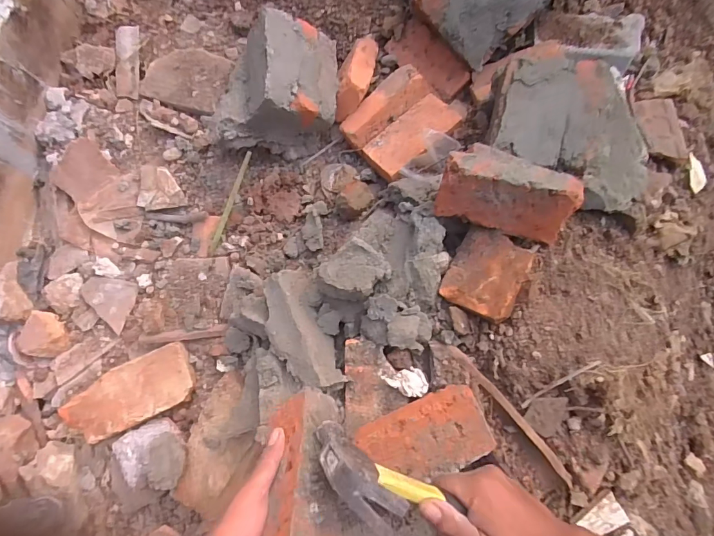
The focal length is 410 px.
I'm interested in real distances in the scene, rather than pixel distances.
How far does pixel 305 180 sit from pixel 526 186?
374mm

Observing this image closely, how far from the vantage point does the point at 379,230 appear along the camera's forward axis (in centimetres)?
57.0

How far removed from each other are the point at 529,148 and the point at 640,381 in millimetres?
365

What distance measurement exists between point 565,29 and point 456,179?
461 mm

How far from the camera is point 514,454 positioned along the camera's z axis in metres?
0.53

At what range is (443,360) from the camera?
52.9 centimetres

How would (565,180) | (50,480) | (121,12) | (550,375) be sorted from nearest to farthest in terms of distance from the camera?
(565,180) → (550,375) → (50,480) → (121,12)

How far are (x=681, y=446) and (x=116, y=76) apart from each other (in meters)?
1.20

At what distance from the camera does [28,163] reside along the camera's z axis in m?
0.70

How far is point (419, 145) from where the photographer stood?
660 mm

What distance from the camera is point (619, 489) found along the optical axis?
22.35 inches

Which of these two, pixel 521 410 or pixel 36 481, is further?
pixel 36 481

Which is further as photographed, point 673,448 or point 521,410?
point 673,448

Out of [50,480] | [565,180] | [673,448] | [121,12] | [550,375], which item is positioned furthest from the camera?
[121,12]

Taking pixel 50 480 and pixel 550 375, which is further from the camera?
pixel 50 480

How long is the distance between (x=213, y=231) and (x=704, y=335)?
914 mm

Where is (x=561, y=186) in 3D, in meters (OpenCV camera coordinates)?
(0.233, -0.093, 0.466)

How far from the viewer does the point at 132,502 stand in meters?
0.63

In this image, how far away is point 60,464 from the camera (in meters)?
0.61

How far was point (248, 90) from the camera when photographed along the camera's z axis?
0.64 m

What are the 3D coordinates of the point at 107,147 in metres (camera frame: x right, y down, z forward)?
(-0.435, -0.210, 0.714)

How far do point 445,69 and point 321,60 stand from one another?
0.775 ft

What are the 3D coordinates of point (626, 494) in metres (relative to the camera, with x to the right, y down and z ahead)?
(0.378, 0.318, 0.575)
